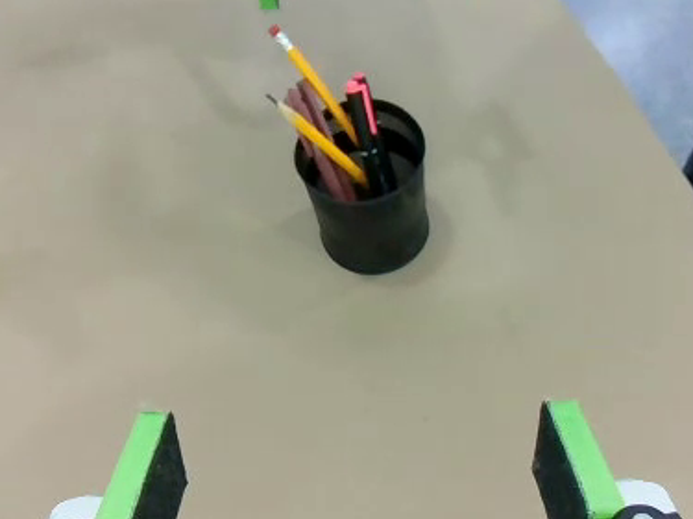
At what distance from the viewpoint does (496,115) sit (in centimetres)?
53.6

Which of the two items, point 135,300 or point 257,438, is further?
point 135,300

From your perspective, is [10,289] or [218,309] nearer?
[218,309]

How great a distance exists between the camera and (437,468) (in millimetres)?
415

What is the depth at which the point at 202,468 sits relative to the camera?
434 mm

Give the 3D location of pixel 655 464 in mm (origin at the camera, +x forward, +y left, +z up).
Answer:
(392, -200, -135)

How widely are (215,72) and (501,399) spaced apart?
15.32 inches

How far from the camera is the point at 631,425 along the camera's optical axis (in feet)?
1.334

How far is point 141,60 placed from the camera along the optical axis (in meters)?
0.626

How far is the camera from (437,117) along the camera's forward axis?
54.3 cm

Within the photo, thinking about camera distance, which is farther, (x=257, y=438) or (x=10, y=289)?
(x=10, y=289)

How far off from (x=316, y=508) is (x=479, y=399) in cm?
12.8

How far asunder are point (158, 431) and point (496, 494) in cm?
31.4

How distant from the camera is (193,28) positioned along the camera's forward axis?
2.087 feet

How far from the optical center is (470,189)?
0.506m

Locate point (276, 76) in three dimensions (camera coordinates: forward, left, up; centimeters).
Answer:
(58.9, 6.4, 16.5)

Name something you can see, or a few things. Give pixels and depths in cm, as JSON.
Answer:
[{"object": "pens", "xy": [366, 108], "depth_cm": 41.9}]

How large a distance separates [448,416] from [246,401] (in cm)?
13.7
